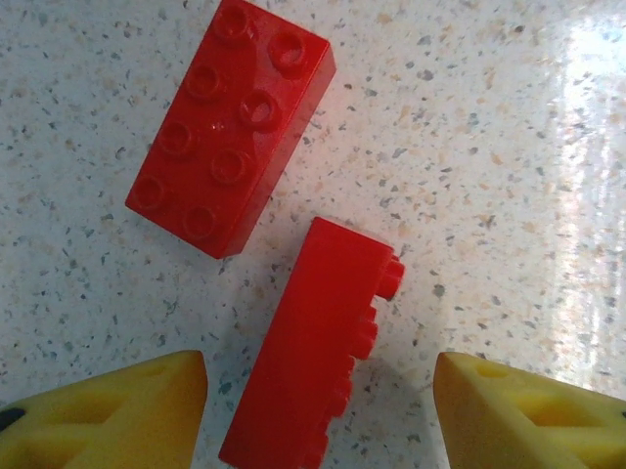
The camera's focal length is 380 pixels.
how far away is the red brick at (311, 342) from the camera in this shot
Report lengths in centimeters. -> I'd say 8.6 centimeters.
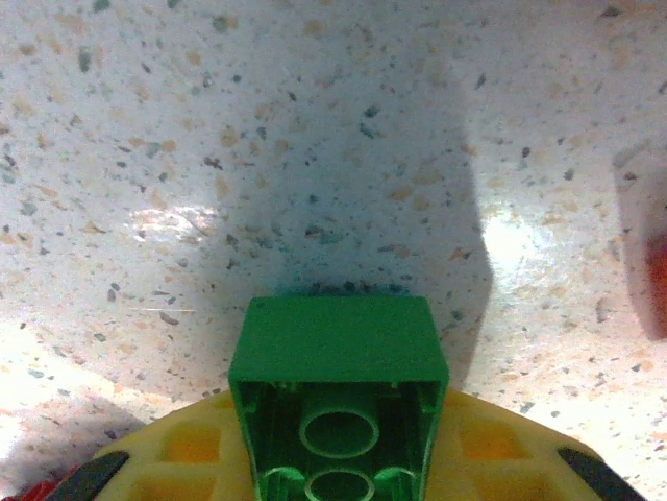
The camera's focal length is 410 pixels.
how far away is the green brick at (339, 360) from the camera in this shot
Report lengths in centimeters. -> I'd say 6.3 centimeters.
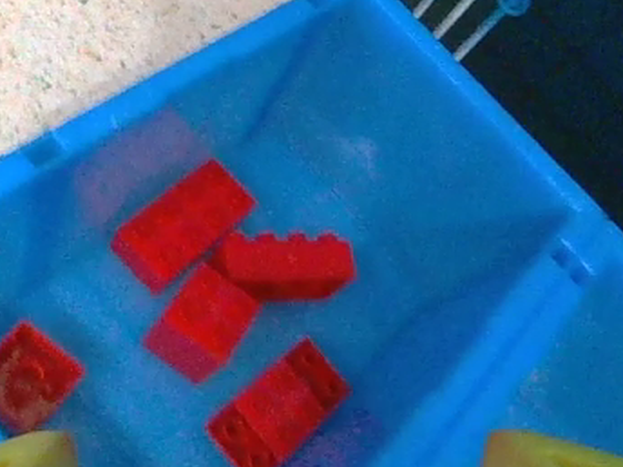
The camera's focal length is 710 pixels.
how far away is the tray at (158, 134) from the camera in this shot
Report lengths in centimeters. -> I'd say 25.9 centimeters.
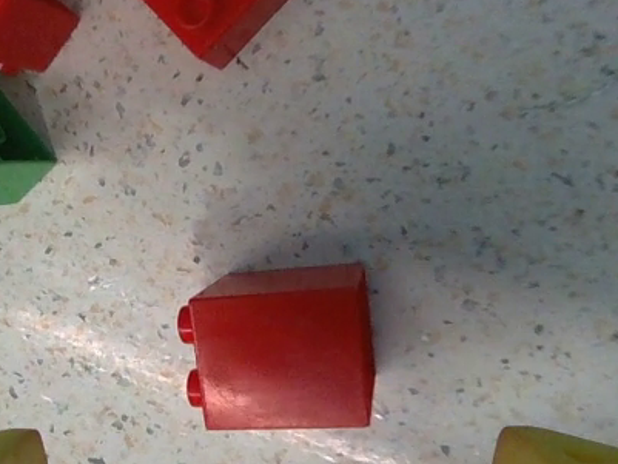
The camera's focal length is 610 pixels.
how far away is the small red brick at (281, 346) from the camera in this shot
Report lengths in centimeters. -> I'd say 13.4 centimeters.
